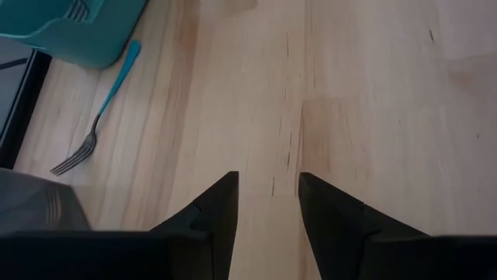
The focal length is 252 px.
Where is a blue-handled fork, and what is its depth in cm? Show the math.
Pixel: (101, 109)
Edge pixels: (65, 172), (139, 52)
Apparent size = √((139 - 65)² + (172 - 52)²) = 141 px
True size ≈ 16.0 cm
Distance from the camera = focal length · true size / apparent size = 252 · 16.0 / 141 = 28.6 cm
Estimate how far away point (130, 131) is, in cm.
26.1
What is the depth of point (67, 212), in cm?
24.0
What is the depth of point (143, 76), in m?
0.280
